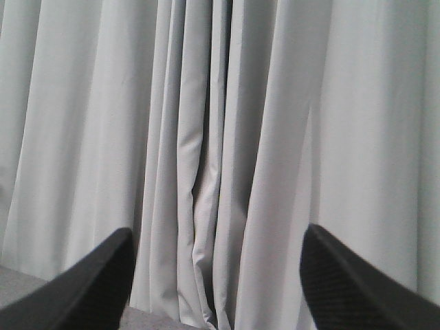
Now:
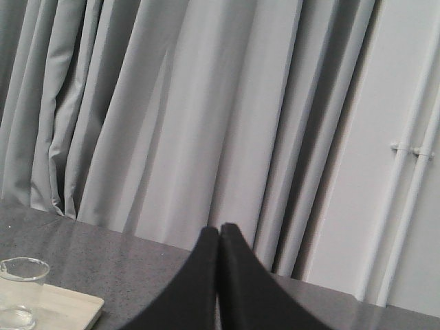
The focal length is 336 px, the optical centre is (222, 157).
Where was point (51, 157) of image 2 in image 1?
[195, 263]
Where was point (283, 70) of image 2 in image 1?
out of view
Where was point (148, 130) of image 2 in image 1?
[303, 213]
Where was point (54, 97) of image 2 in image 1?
[190, 191]
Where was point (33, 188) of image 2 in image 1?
[180, 298]
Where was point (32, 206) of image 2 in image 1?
[182, 321]
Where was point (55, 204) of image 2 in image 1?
[206, 319]
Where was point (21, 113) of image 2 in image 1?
[159, 214]
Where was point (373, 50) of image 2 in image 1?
out of view
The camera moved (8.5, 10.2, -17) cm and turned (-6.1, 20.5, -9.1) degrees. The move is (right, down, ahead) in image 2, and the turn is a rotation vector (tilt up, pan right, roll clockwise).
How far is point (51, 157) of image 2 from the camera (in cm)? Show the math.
Same point in image 1: (195, 263)
Lens distortion: small
Without the rotation = (195, 263) rotated by (6.1, -20.5, 9.1) degrees = (52, 218)
Disparity in y = 218 − 157 = 61 px
Pixels from centre = 218 − 157 = 61 px
Depth = (focal length × move down − pixels from centre × move ahead) / disparity = (336 × 10.2 − 61 × (-17)) / 61 = (3427.2 − (-1037)) / 61 = 4464.2 / 61 = 73.2 cm
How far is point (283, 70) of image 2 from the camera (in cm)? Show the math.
Same point in image 1: out of view, so can't triangulate
Depth ≈ 73.2 cm
